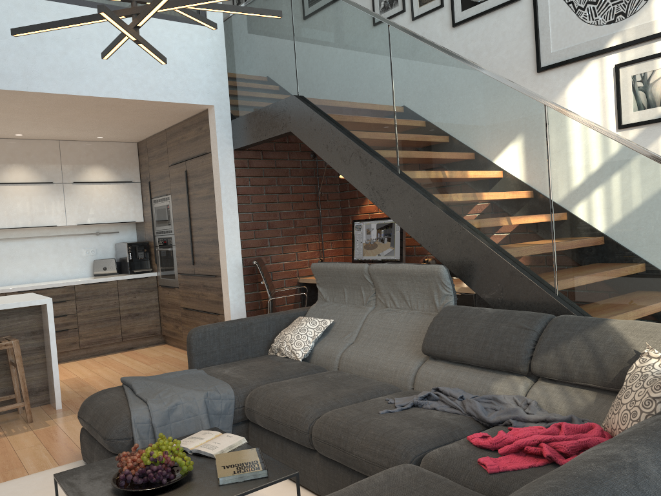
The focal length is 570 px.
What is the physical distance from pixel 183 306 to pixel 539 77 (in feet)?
13.4

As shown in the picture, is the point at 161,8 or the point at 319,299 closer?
the point at 161,8

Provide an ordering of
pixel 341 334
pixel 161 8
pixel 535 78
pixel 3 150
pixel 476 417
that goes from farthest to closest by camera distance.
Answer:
1. pixel 3 150
2. pixel 535 78
3. pixel 341 334
4. pixel 476 417
5. pixel 161 8

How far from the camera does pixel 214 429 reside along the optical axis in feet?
8.66

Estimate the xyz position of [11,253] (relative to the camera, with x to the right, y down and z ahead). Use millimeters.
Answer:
(-3508, 60, 6291)

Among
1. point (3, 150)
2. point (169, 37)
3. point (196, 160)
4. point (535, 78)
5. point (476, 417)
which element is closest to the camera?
point (476, 417)

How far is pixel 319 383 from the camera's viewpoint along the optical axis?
10.0ft

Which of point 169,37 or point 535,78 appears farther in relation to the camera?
point 169,37

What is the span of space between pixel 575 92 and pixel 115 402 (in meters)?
3.45

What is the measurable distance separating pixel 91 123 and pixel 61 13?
1332 millimetres

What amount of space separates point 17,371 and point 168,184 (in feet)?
8.80

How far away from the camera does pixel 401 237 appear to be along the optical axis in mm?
5086

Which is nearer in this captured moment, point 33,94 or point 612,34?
point 612,34

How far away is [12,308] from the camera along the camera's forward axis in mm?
4373

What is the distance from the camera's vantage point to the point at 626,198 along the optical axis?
2.52m

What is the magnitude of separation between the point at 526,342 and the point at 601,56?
2205 millimetres

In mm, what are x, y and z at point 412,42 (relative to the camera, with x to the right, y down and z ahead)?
(493, -1241, 3454)

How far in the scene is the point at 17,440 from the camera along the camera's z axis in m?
3.71

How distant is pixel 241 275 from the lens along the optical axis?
17.4 feet

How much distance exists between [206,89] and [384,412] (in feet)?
12.0

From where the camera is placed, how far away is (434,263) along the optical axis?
4846mm

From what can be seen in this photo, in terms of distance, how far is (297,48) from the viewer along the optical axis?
4.41 meters

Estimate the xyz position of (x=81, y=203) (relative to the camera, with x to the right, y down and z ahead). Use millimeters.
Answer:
(-2798, -497, 6436)
